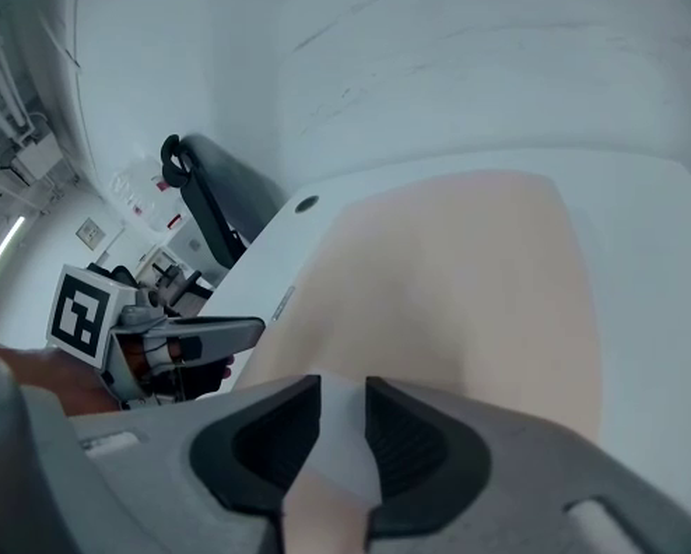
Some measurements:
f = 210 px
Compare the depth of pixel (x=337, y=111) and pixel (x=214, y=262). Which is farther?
Pixel (x=214, y=262)

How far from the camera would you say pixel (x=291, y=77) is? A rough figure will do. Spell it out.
Fourteen inches

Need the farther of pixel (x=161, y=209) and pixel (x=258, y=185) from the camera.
Pixel (x=161, y=209)

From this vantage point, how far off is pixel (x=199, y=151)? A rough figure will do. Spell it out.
Twenty-six inches

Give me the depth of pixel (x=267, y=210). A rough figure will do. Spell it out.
Thirty-two inches

